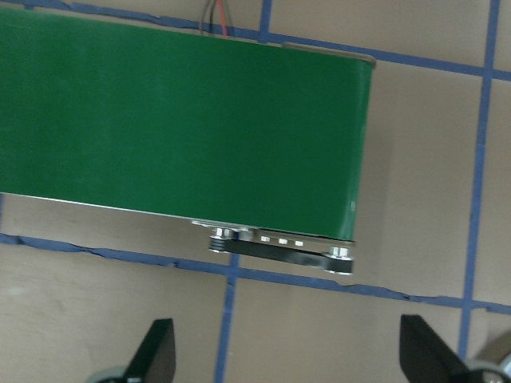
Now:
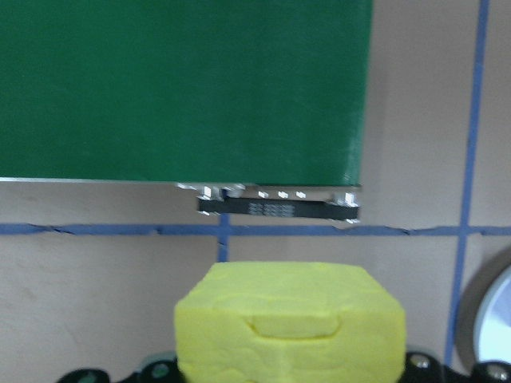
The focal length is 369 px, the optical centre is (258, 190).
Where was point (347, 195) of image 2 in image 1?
[342, 249]
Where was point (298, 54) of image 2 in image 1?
[304, 123]
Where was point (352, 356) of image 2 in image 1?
moved
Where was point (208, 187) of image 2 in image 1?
[220, 229]
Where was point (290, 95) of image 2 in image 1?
[294, 155]
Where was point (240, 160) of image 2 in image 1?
[247, 205]
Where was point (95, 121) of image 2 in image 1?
[135, 162]
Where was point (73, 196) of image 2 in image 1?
[110, 225]
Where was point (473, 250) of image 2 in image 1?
[478, 325]
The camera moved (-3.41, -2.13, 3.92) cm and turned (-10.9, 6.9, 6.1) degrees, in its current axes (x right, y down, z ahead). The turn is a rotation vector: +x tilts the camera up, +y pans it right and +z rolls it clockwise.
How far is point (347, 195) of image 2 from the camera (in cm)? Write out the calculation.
Match in image 1: (342, 249)
Lens distortion: small
Corrected for the turn = (342, 249) rotated by (10.9, -6.9, -6.1) degrees = (298, 171)
Shift in x = 298 - 347 = -49 px
Pixels from centre = 298 - 258 = 40 px
Depth = (focal length × move right - pixels from centre × move ahead) / shift = (369 × (-3.41) - 40 × 3.92) / (-49) = (-1258.29 - 156.8) / (-49) = -1415.09 / (-49) = 28.9 cm
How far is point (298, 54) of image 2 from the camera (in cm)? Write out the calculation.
Match in image 1: (304, 123)
Lens distortion: small
Corrected for the turn = (304, 123) rotated by (10.9, -6.9, -6.1) degrees = (249, 45)
Shift in x = 249 - 298 = -49 px
Pixels from centre = 249 - 258 = -9 px
Depth = (focal length × move right - pixels from centre × move ahead) / shift = (369 × (-3.41) - (-9) × 3.92) / (-49) = (-1258.29 - (-35.28)) / (-49) = -1223.01 / (-49) = 25.0 cm
